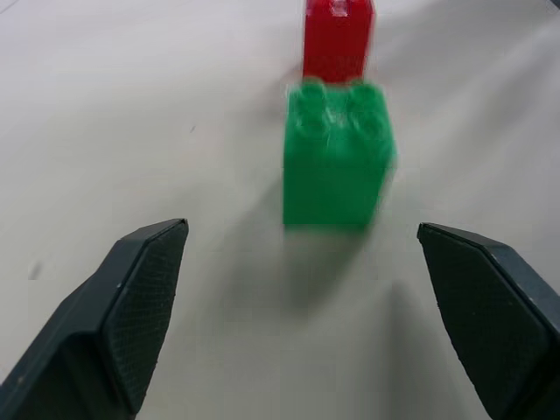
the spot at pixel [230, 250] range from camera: 11.6 cm
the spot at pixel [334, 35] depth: 15.7 cm
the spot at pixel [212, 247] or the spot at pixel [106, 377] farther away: The spot at pixel [212, 247]
